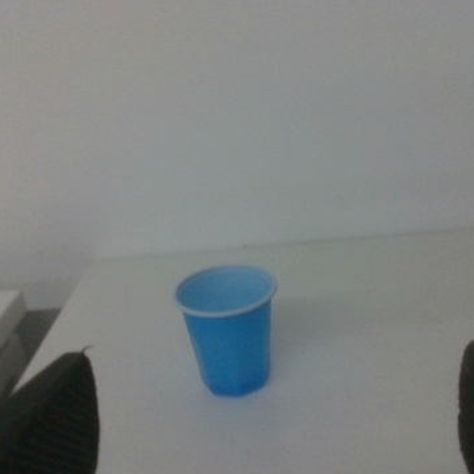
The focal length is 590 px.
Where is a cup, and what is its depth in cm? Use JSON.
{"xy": [223, 295], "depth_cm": 42.9}
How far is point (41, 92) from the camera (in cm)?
58.3
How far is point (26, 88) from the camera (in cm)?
58.1
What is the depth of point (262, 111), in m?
0.593
